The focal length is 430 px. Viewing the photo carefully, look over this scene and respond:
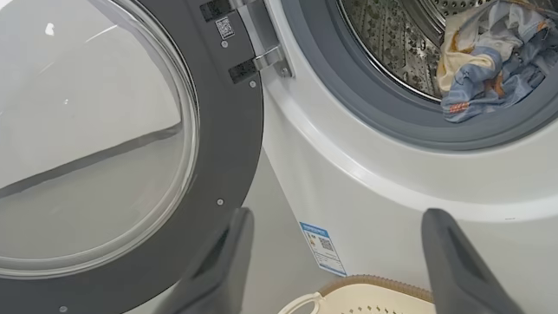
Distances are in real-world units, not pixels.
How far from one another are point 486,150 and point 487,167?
0.70 inches

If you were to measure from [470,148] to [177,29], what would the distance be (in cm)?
30.9

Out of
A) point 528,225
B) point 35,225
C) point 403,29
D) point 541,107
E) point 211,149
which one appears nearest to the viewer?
point 541,107

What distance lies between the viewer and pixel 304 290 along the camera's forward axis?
0.718m

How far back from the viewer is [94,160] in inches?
16.55

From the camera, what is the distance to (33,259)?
1.390ft

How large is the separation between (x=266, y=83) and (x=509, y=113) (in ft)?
0.914

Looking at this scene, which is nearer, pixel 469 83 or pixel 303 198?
pixel 469 83

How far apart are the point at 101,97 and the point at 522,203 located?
15.95 inches

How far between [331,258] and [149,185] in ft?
1.081

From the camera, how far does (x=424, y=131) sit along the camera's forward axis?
0.426m

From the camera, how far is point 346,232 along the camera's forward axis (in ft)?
1.928

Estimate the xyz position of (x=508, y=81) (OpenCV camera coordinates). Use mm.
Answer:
(229, -75, 399)

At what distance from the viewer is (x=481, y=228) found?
40.5cm

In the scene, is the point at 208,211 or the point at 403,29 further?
the point at 403,29

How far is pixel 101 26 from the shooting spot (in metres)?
0.393

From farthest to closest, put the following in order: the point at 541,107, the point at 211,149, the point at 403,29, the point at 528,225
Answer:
the point at 403,29 → the point at 211,149 → the point at 528,225 → the point at 541,107

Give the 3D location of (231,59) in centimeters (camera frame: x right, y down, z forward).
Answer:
(-5.0, -10.5, 46.3)

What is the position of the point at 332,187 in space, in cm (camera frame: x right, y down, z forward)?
(7.1, 4.1, 55.1)

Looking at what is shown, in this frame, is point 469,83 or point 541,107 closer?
point 541,107

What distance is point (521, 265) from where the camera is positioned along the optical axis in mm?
394

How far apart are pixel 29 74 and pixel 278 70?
0.823ft

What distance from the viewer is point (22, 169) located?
0.401 m
